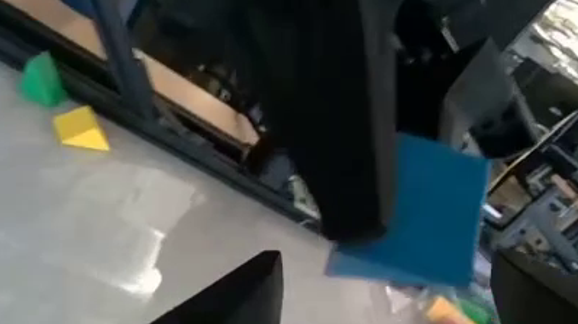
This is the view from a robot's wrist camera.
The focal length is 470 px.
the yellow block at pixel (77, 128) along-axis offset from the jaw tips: 28.2 centimetres
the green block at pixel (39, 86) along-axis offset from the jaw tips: 29.4 centimetres
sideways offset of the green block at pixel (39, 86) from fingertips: left by 25.5 centimetres
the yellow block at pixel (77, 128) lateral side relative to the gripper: left
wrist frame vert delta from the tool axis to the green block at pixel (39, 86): up by 0.9 centimetres
